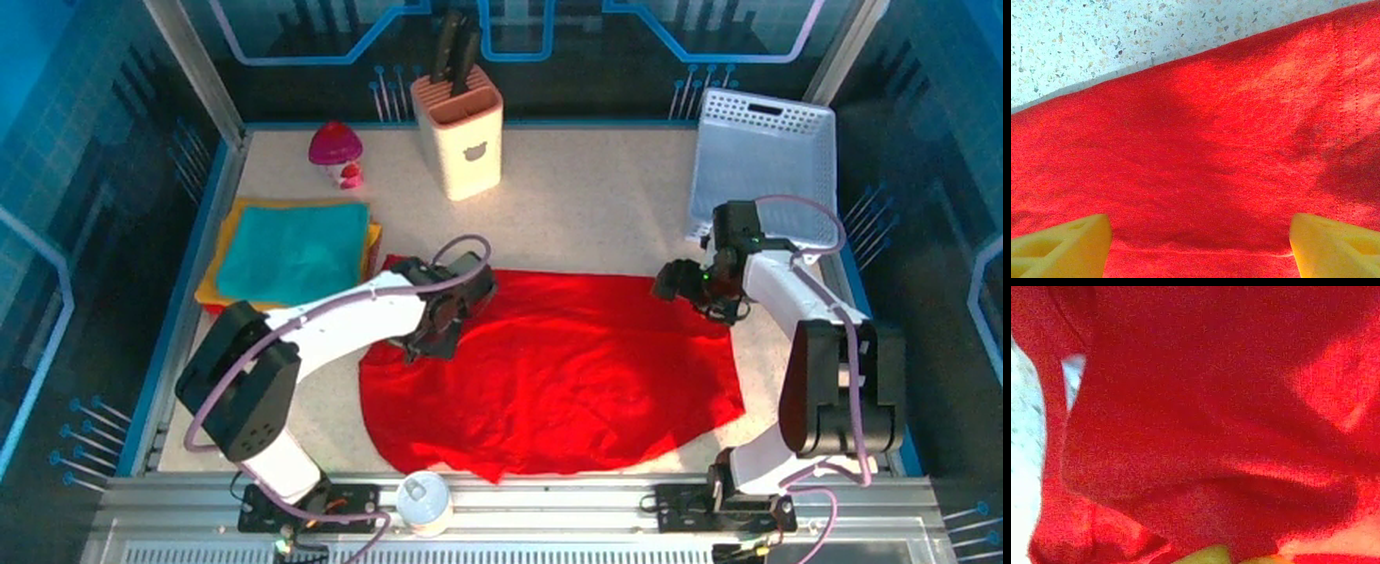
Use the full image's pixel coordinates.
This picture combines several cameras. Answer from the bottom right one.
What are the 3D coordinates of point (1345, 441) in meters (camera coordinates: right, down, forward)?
(0.040, 0.004, 0.109)

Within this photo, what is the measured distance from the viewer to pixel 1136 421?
11.7 cm

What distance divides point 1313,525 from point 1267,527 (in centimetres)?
1.1

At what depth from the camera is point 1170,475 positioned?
107 millimetres

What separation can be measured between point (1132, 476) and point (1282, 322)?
58mm

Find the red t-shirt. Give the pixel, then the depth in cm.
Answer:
[1240, 375], 11.6 cm

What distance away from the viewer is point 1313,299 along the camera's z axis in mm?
112

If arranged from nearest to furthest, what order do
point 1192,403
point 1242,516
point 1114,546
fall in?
point 1242,516
point 1192,403
point 1114,546

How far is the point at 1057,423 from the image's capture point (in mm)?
155

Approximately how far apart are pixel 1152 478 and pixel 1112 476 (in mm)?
11

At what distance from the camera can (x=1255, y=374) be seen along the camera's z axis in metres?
0.114

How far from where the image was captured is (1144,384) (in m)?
0.124

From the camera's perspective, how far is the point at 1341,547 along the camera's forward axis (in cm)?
10.0

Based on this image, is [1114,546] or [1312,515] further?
[1114,546]

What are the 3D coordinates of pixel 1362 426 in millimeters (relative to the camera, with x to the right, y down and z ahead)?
(46, 0, 110)

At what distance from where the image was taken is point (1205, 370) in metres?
0.121

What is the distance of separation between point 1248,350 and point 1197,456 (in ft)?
0.113

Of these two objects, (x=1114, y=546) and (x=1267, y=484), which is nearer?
(x=1267, y=484)
